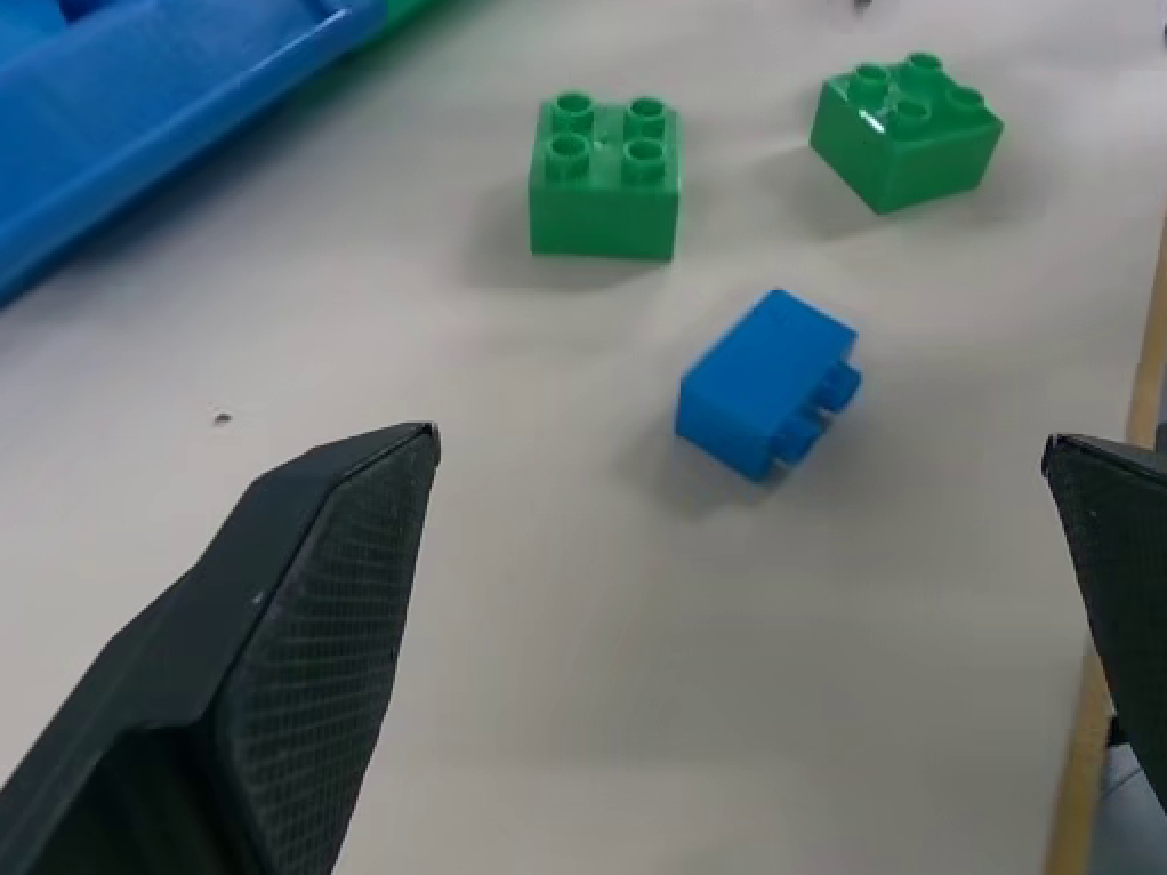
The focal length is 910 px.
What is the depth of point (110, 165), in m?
0.17
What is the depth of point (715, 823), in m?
0.12
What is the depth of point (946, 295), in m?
0.20
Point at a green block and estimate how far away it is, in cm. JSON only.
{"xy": [905, 135], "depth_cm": 21.4}
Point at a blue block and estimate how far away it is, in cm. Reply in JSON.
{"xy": [763, 389], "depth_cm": 16.2}
